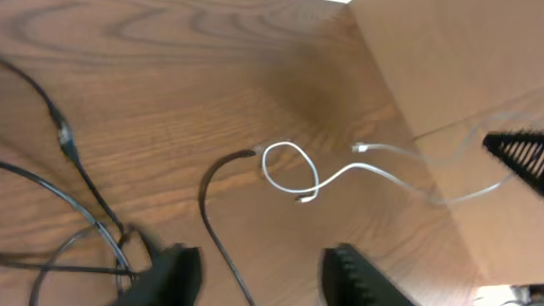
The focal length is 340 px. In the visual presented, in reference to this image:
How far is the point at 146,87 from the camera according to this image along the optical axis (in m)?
0.43

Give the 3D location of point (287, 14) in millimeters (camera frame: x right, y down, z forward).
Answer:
(33, -292, 713)

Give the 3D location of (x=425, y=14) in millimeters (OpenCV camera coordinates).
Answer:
(365, -332, 813)

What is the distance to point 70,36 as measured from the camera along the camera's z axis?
383 millimetres

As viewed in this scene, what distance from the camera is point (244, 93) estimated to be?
0.54 metres

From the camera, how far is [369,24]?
907 millimetres

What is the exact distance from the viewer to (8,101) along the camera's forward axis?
321mm

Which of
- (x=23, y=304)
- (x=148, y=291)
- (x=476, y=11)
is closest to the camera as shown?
(x=148, y=291)

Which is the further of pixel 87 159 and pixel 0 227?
pixel 87 159

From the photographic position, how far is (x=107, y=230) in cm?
34.2

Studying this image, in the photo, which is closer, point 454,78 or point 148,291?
point 148,291

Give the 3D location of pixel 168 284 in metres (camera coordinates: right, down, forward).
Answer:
(-0.023, 0.029, 0.077)

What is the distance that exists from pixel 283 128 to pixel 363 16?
1.698 feet

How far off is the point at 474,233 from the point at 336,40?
588 mm

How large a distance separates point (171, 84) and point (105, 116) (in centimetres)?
10.5

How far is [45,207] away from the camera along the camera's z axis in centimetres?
31.3

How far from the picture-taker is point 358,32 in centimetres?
91.4

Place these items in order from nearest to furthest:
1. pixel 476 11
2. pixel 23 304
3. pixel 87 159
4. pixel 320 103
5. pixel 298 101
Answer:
pixel 23 304, pixel 87 159, pixel 298 101, pixel 320 103, pixel 476 11

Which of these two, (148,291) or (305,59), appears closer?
(148,291)

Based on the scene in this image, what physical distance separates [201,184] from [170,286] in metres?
0.36

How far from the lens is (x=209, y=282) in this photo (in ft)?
1.30

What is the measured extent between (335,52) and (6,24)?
62.4 centimetres
